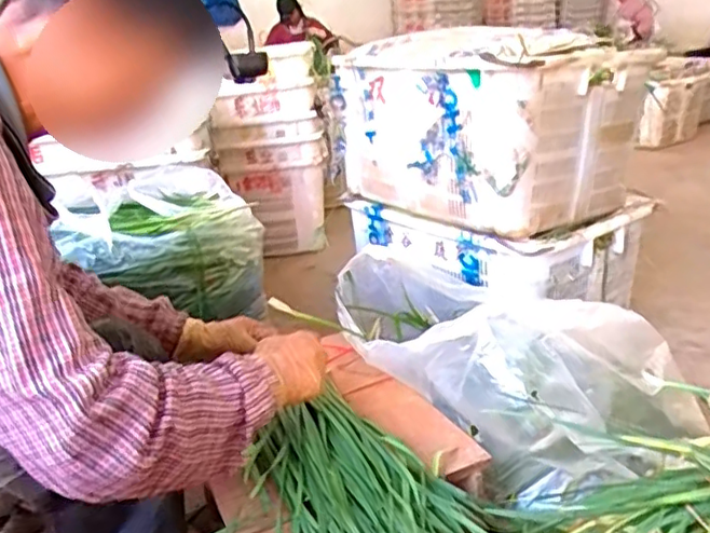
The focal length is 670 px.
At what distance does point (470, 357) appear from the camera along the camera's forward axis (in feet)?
2.936

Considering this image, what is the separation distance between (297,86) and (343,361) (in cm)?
119.1

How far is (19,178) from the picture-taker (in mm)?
587

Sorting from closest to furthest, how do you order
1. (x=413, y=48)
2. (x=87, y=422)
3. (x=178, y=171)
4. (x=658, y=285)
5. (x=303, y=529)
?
(x=87, y=422) → (x=303, y=529) → (x=178, y=171) → (x=413, y=48) → (x=658, y=285)

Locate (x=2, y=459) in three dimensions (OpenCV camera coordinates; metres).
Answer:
(-0.375, 0.205, 0.710)

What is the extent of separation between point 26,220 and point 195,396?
0.779 ft

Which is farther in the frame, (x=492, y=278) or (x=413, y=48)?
(x=413, y=48)

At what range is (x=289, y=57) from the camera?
2001 millimetres

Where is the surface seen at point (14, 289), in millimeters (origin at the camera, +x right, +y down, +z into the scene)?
(-303, 21, 595)

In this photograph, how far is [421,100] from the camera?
142.0cm

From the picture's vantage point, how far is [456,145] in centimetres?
137.7

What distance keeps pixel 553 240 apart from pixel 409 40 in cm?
61.9

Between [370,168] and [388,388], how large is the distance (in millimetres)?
724

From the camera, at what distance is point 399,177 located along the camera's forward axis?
63.69 inches

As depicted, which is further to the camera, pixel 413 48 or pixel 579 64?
pixel 413 48

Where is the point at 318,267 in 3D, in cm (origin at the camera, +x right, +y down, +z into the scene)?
(-13.2, 0.2, 244.4)

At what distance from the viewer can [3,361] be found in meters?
0.588

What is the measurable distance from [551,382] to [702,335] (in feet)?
3.705

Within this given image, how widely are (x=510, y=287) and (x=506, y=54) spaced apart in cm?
48.4

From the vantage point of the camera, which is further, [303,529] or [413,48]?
[413,48]

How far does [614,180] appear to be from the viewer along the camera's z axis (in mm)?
1493

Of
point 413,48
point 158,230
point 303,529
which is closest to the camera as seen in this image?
point 303,529

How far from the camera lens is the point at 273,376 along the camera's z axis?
2.621 feet
